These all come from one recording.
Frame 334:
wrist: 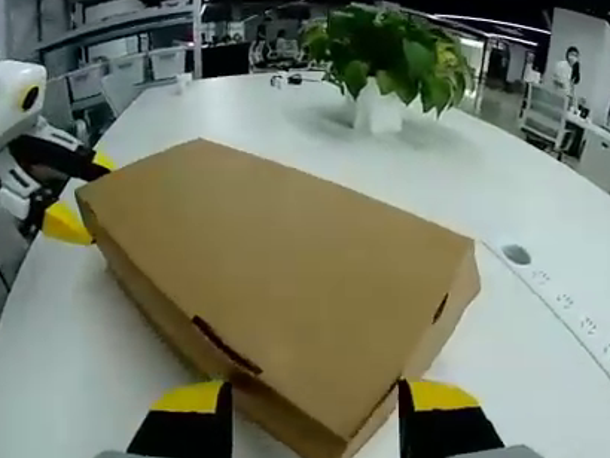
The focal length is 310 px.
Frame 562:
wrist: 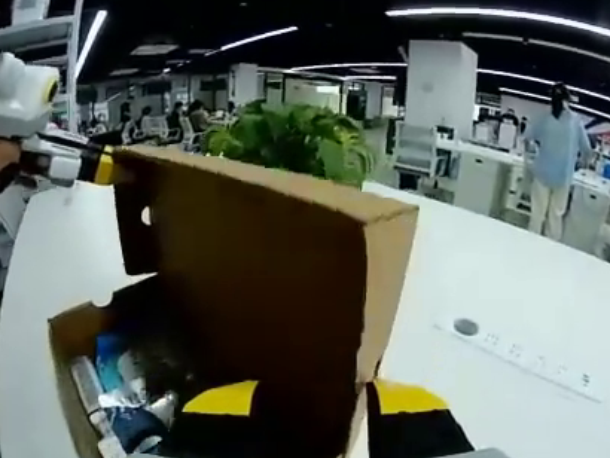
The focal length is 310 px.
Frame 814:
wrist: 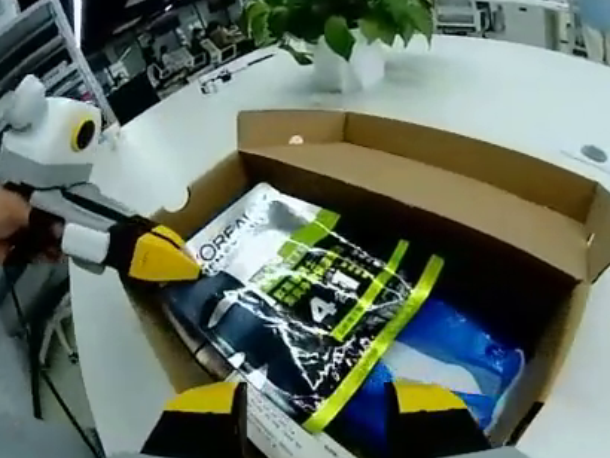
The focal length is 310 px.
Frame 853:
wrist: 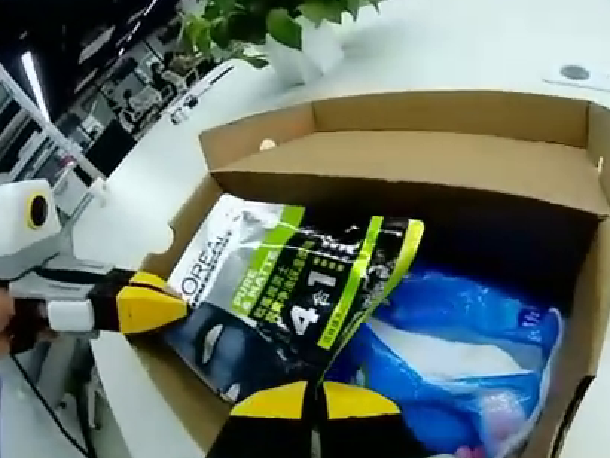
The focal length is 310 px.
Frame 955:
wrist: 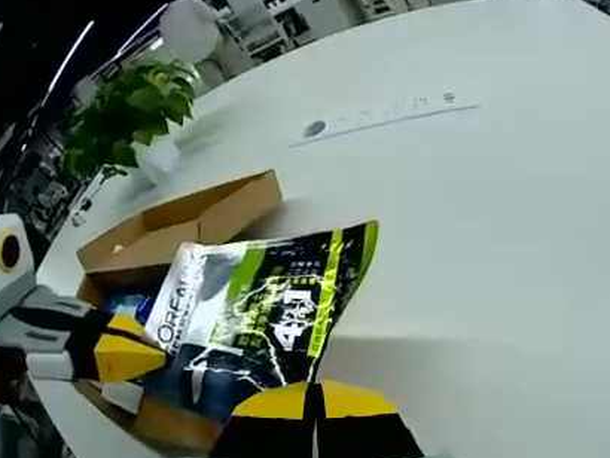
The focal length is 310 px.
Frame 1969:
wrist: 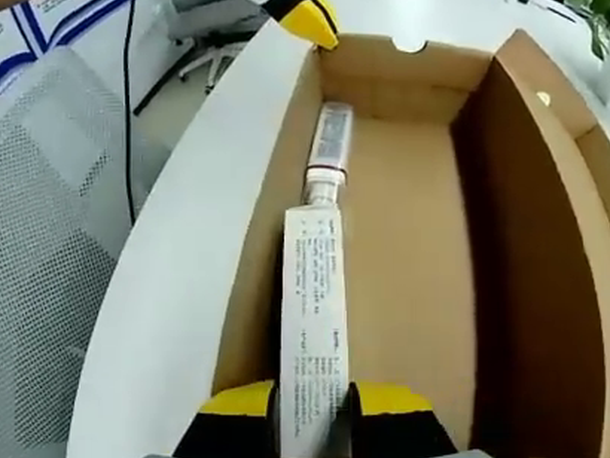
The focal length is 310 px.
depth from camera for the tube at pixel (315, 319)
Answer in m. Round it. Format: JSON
{"answer_m": 0.12}
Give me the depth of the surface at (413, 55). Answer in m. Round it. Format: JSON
{"answer_m": 0.22}
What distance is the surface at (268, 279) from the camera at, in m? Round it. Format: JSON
{"answer_m": 0.15}
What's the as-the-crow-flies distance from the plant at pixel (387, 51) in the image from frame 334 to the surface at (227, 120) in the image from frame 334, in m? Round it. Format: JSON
{"answer_m": 0.42}
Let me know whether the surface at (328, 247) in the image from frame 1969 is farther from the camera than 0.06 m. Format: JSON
{"answer": true}
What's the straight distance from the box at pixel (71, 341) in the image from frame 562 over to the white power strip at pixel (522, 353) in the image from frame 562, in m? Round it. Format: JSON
{"answer_m": 0.58}
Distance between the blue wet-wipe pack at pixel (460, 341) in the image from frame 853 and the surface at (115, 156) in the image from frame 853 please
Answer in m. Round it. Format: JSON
{"answer_m": 2.66}
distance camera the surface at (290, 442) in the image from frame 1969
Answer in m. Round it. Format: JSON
{"answer_m": 0.10}
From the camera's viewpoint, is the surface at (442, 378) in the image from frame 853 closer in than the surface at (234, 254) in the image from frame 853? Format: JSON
{"answer": true}
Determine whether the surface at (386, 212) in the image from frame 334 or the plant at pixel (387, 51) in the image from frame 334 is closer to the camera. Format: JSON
{"answer": "surface at (386, 212) in the image from frame 334"}
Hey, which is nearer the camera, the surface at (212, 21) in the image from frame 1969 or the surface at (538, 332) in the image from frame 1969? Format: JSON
{"answer": "surface at (538, 332) in the image from frame 1969"}
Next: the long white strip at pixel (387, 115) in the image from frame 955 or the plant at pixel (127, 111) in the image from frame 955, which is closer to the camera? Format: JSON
{"answer": "long white strip"}
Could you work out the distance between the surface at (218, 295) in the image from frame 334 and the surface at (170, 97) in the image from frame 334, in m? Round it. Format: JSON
{"answer_m": 1.23}
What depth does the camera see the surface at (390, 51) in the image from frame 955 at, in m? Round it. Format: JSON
{"answer_m": 0.56}
